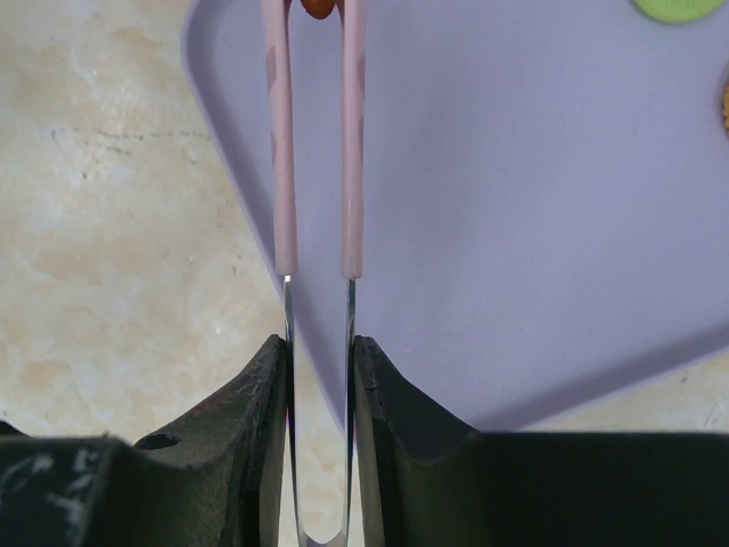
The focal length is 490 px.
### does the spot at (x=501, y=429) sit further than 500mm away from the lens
no

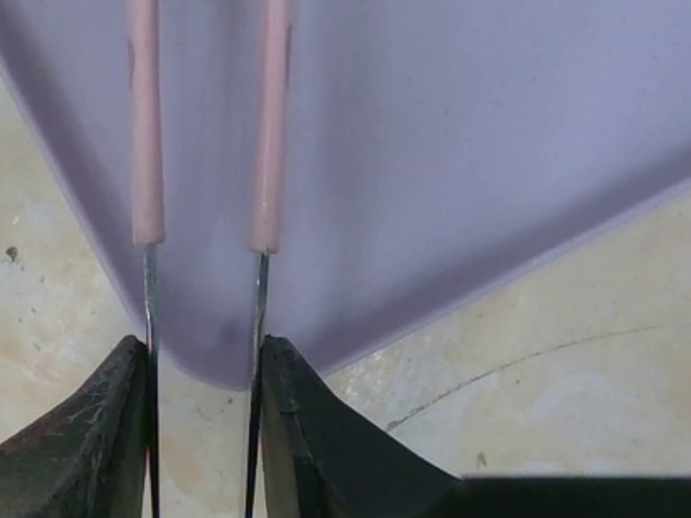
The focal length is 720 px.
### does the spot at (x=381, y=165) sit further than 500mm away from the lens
no

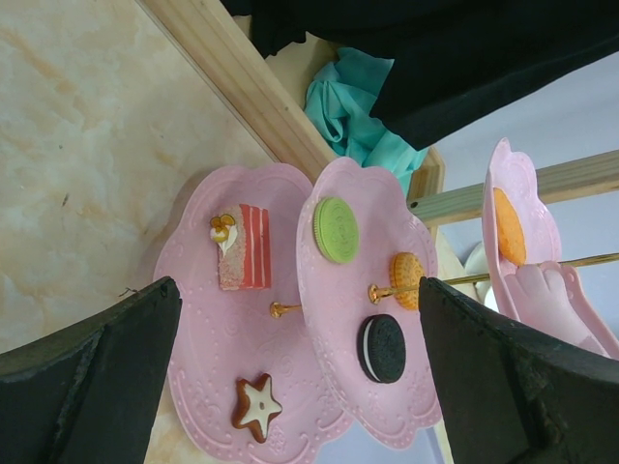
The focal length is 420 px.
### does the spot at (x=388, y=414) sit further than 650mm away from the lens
no

